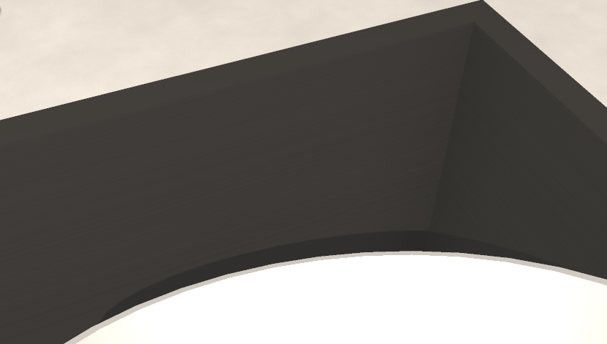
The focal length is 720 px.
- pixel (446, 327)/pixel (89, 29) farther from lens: pixel (89, 29)
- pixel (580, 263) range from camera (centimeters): 22.6
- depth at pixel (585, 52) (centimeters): 52.1
